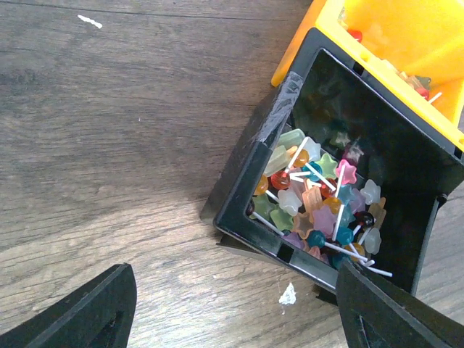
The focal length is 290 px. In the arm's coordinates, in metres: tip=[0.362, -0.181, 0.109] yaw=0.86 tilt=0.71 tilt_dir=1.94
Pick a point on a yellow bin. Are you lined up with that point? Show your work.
Yellow bin: pixel (416, 34)
Where the gripper would land, going straight down: (180, 255)
Error right in the image ~ 0.191 m
Error up in the image ~ 0.181 m
Image right, in the arm's axes = (cos(yaw), sin(yaw)) = (cos(0.86), sin(0.86)) = (0.652, 0.758)
Image up, in the arm's axes = (-sin(yaw), cos(yaw)) = (-0.758, 0.652)
Move = error right * image right + error up * image up = 0.191 * (0.652, 0.758) + 0.181 * (-0.758, 0.652) = (-0.013, 0.263) m
New position = tip + move = (0.362, -0.181) + (-0.013, 0.263) = (0.349, 0.082) m
Distance to move = sqrt((-0.013)**2 + 0.263**2) = 0.263 m
Lined up (within 0.02 m)? 0.263 >= 0.02, so no
